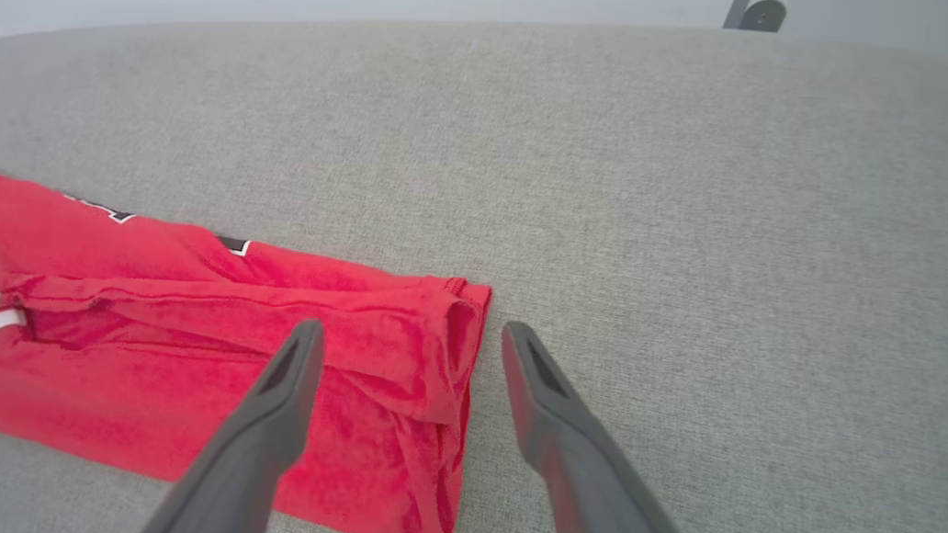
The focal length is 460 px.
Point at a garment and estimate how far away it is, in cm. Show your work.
Position in the image: (207, 329)
Edge pixels: (120, 468), (179, 223)
Apparent span = sqrt((179 - 120)^2 + (468 - 223)^2) = 252 px
Real span: about 13.0 cm
Distance = focal length * real span / apparent span = 460 * 13.0 / 252 = 23.7 cm
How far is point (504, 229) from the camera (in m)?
0.249
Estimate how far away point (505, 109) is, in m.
0.300
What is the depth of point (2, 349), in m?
0.251
